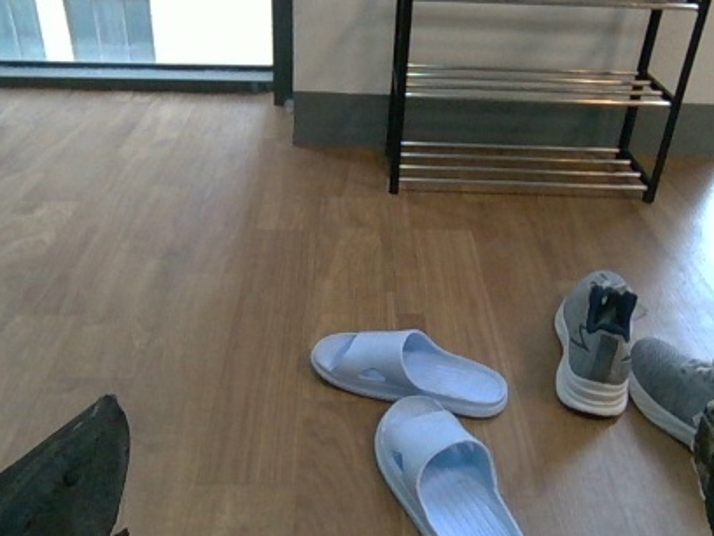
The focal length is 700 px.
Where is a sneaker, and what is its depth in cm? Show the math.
Location: (594, 316)
Opposite edges: (586, 412), (599, 271)
Size in pixels = √((599 − 586)² + (412 − 271)²) = 142 px
Physical size ≈ 17.8 cm
Distance from the camera = focal length × physical size ÷ size in pixels = 700 × 17.8 ÷ 142 = 87.7 cm
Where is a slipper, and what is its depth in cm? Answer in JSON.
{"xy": [438, 470], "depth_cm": 72.7}
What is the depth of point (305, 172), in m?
1.381
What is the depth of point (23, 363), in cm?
87.8
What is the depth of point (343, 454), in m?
0.761
